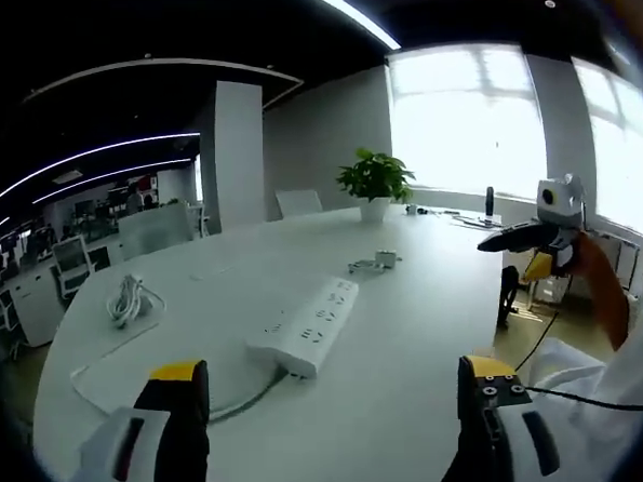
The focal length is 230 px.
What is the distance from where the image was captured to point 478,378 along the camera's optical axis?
0.063 m

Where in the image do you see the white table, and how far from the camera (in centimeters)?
(426, 339), 25.6 centimeters

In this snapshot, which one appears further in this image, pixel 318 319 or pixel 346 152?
pixel 346 152

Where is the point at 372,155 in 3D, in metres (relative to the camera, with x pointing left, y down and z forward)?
(-0.243, -0.420, 1.037)

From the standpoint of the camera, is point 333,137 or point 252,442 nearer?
point 252,442

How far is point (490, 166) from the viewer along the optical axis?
1.749 m

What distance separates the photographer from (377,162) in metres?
0.971

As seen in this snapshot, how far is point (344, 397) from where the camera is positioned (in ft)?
0.611

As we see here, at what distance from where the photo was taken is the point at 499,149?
1622mm

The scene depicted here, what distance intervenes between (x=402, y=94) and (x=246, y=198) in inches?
90.27

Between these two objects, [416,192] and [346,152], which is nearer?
[416,192]

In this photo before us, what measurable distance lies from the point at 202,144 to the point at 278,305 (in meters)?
3.005

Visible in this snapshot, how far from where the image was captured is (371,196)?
990 mm

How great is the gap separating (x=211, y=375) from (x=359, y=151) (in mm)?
1096

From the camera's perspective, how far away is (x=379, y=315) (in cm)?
32.8

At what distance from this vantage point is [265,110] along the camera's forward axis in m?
3.476

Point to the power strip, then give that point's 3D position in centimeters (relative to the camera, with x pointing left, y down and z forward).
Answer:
(305, 332), at (2.0, 10.8, 25.6)

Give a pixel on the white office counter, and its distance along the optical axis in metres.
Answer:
(404, 339), 0.264 metres

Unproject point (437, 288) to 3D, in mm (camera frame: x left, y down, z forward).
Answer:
(-221, 88, 391)

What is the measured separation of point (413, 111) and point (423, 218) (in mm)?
1758
